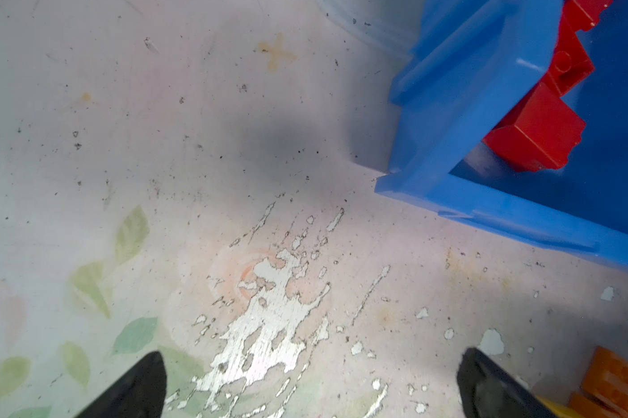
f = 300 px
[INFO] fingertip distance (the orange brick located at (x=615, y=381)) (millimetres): 247
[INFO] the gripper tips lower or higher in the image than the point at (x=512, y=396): higher
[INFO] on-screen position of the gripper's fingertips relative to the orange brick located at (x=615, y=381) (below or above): above
